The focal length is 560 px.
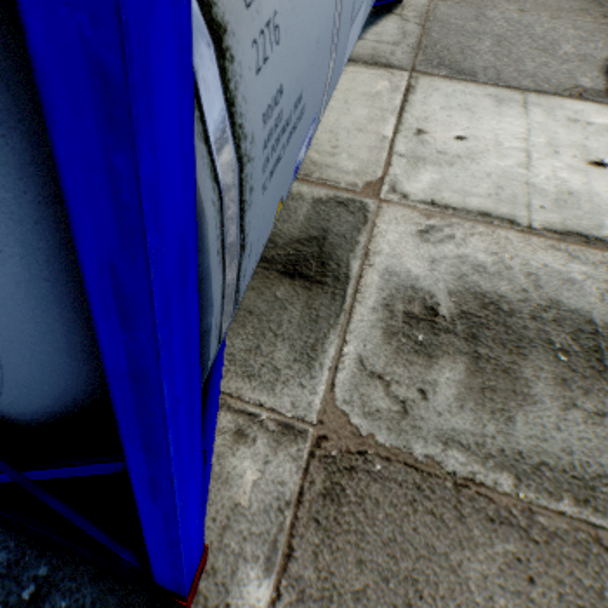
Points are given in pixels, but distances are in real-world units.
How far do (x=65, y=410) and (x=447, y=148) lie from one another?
390 centimetres

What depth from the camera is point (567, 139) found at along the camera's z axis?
496cm

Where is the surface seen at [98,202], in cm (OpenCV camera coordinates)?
(-30, -15, 76)

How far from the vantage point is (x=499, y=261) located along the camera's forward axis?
3.92 meters

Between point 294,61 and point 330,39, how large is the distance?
0.63 metres

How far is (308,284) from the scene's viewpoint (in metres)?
3.58

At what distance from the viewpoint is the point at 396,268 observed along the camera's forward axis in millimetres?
3764

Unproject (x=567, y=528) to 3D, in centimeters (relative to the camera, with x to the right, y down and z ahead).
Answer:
(111, 96, 286)

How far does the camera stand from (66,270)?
1.20 metres

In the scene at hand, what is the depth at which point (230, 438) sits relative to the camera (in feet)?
9.40

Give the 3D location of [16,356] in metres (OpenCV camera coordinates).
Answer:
(-0.80, 0.15, 1.47)

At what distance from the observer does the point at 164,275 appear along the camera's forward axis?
0.92 meters

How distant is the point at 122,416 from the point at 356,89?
4.65m

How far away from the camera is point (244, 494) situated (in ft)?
8.90

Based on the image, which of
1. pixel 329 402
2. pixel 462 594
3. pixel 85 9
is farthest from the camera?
pixel 329 402

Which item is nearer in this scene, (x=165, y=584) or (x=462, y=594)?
(x=165, y=584)

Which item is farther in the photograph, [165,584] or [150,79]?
[165,584]

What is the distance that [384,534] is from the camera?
2.71 m

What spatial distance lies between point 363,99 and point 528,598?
3.93m

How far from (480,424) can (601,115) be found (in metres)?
3.57

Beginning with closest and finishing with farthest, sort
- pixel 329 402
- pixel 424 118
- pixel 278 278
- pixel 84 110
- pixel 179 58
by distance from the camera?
1. pixel 84 110
2. pixel 179 58
3. pixel 329 402
4. pixel 278 278
5. pixel 424 118

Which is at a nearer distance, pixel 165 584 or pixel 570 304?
pixel 165 584

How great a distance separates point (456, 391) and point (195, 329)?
7.45 ft
